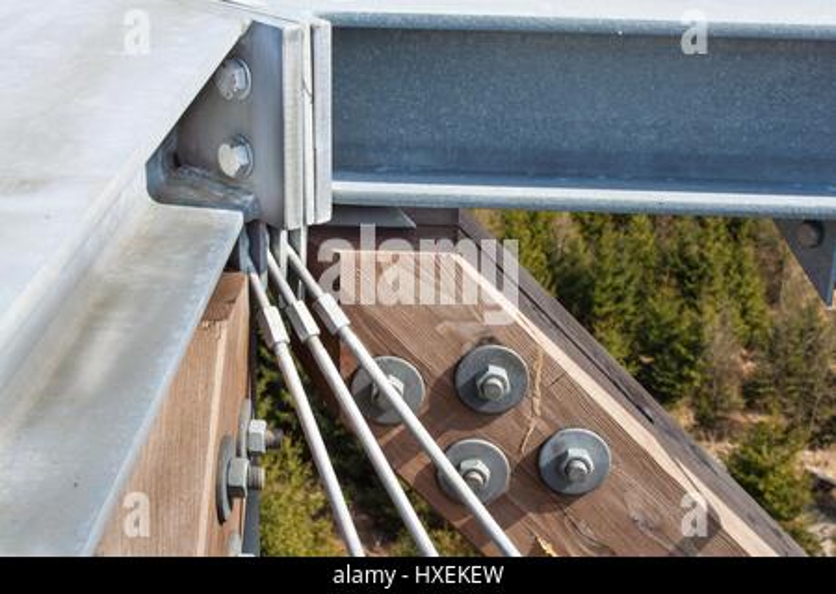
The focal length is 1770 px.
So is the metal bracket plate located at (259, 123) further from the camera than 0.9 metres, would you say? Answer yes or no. yes
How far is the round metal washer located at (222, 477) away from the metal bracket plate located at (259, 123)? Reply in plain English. Looks like 0.30 metres.
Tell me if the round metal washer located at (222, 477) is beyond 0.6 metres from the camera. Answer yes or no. yes
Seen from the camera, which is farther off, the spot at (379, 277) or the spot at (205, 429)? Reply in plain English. Probably the spot at (379, 277).
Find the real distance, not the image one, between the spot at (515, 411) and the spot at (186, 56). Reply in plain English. About 0.46 metres.
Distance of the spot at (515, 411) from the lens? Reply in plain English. It's 1.62 metres away.
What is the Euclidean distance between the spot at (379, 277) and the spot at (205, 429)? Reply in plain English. Somewhere around 0.34 metres.
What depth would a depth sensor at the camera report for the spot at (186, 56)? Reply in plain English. The camera is 1.38 metres from the spot at (186, 56).
